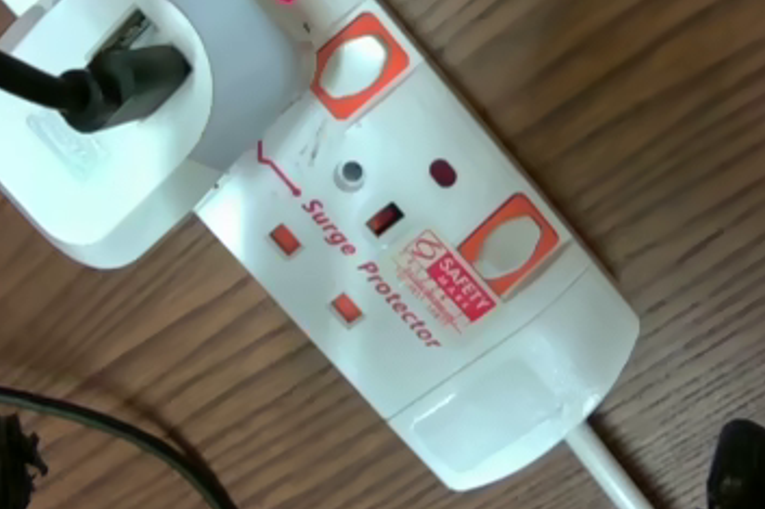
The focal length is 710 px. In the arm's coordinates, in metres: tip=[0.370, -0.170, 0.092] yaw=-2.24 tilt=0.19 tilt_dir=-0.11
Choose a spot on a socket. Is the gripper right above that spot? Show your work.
Socket: pixel (402, 222)
Where the gripper would land: (406, 264)
Gap right in the picture ≈ -0.001 m
Gap up in the picture ≈ 0.011 m
Picture right, in the arm's axes = (cos(yaw), sin(yaw)) = (cos(-2.24), sin(-2.24)) = (-0.620, -0.784)
Picture up, in the arm's axes = (-sin(yaw), cos(yaw)) = (0.784, -0.620)
Move = gap right × picture right + gap up × picture up = -0.001 × (-0.620, -0.784) + 0.011 × (0.784, -0.620) = (0.009, -0.006) m
New position = tip + move = (0.370, -0.170) + (0.009, -0.006) = (0.379, -0.176) m
Length of the move = √(0.009² + (-0.006)²) = 0.011 m
Lined up (within 0.02 m)? 0.011 < 0.02, so yes
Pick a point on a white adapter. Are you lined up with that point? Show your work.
White adapter: pixel (96, 187)
Where the gripper would land: (406, 264)
Gap right in the picture ≈ -0.060 m
Gap up in the picture ≈ 0.024 m
Picture right, in the arm's axes = (cos(yaw), sin(yaw)) = (cos(-2.24), sin(-2.24)) = (-0.620, -0.784)
Picture up, in the arm's axes = (-sin(yaw), cos(yaw)) = (0.784, -0.620)
Move = gap right × picture right + gap up × picture up = -0.060 × (-0.620, -0.784) + 0.024 × (0.784, -0.620) = (0.056, 0.032) m
New position = tip + move = (0.370, -0.170) + (0.056, 0.032) = (0.426, -0.138) m
Length of the move = √(0.056² + 0.032²) = 0.064 m
Lined up (within 0.02 m)? 0.064 ≥ 0.02, so no
